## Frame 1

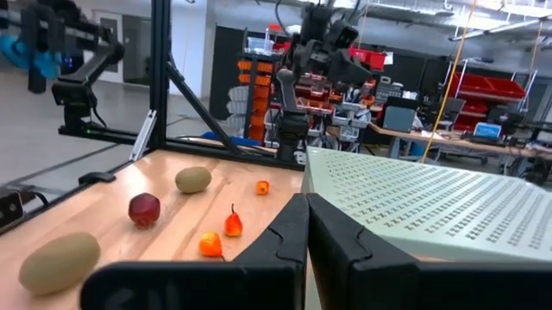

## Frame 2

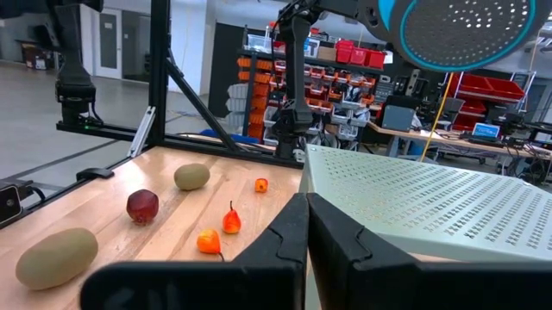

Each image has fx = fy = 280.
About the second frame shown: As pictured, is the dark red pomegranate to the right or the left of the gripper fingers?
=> Left
